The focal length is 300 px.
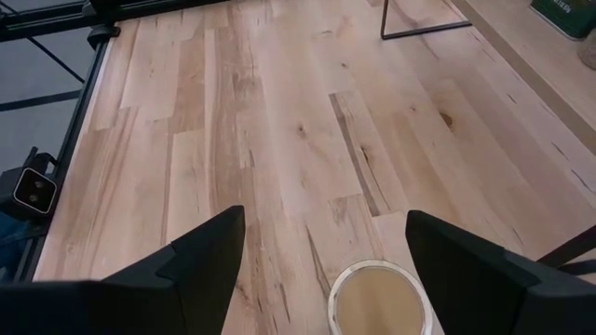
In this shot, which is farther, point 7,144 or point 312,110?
point 7,144

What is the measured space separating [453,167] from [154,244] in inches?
13.65

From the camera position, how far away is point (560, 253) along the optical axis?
22.5 cm

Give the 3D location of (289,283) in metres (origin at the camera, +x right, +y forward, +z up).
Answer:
(-0.009, 0.290, -0.109)

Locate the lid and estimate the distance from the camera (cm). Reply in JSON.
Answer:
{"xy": [378, 300], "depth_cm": 17.3}

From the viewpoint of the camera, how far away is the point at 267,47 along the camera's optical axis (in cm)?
50.8

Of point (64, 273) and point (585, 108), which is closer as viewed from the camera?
point (585, 108)

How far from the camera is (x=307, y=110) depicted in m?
0.417

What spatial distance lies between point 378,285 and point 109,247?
0.297 metres

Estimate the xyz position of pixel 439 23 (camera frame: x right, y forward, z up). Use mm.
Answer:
(238, 506, 249)

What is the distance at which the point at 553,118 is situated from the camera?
0.373 m

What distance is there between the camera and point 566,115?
0.650 feet

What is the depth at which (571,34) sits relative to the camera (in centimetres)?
23.0

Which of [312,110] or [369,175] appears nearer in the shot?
[369,175]

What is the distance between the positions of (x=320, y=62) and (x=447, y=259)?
437mm

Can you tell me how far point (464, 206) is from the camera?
31.9 centimetres

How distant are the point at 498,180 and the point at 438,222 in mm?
300

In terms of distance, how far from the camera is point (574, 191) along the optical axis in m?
0.317
